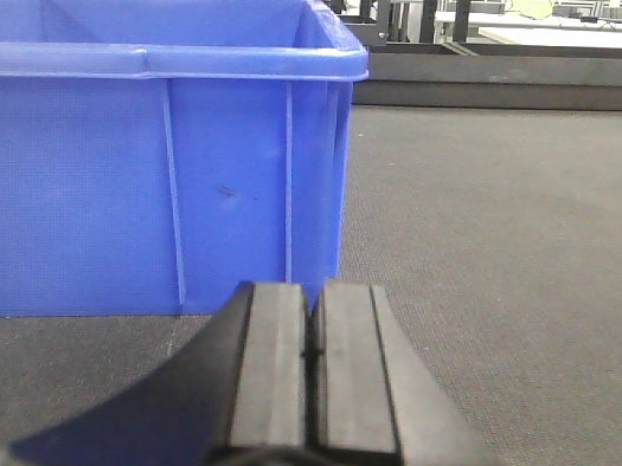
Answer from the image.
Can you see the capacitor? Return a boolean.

false

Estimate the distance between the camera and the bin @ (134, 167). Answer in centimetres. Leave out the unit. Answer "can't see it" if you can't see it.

32.6

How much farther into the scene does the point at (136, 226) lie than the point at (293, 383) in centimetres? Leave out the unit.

25.8

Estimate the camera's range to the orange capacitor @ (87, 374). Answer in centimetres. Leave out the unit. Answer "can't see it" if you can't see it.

can't see it

